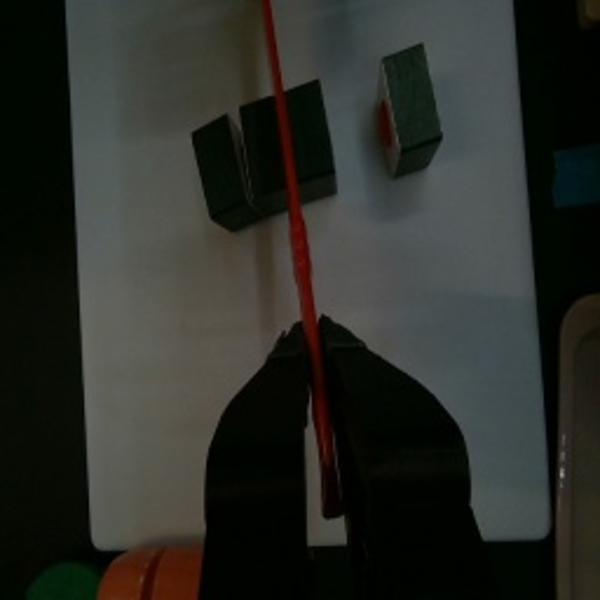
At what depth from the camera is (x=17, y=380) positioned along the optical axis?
24.4 cm

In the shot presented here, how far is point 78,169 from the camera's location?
24.2 cm

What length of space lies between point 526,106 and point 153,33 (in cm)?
23.5

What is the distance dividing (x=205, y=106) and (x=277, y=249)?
0.084 metres

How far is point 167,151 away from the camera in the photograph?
0.773ft

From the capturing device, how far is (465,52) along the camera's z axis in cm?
21.5

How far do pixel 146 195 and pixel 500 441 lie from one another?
9.55 inches

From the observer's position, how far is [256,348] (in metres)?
0.225

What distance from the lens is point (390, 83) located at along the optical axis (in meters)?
0.181

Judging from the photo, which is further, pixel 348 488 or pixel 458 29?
pixel 458 29

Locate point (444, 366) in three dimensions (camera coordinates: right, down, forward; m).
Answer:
(0.082, 0.029, 0.212)

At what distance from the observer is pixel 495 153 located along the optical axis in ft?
0.696

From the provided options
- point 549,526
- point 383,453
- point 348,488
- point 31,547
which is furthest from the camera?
point 31,547

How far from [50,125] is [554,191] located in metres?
0.320

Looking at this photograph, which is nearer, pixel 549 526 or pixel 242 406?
pixel 242 406

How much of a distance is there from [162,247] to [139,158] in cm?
4.7

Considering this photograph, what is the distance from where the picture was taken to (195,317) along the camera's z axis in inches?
9.07

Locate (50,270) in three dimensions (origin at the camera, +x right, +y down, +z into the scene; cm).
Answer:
(-16.9, -1.5, 24.3)

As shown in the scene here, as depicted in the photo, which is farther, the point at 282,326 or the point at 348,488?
the point at 282,326

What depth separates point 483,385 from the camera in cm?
20.9

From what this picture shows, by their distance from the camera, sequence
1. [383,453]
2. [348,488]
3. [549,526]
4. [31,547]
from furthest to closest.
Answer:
[31,547], [549,526], [348,488], [383,453]

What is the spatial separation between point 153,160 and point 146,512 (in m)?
0.168

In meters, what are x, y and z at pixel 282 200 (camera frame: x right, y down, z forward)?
(-0.011, -0.041, 0.201)
